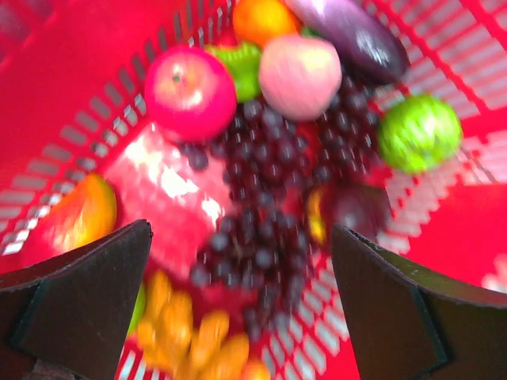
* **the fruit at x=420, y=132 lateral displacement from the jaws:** 15 cm right
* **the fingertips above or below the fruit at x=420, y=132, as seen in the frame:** below
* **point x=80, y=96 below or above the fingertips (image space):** above
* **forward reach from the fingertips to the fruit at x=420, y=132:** 13 cm
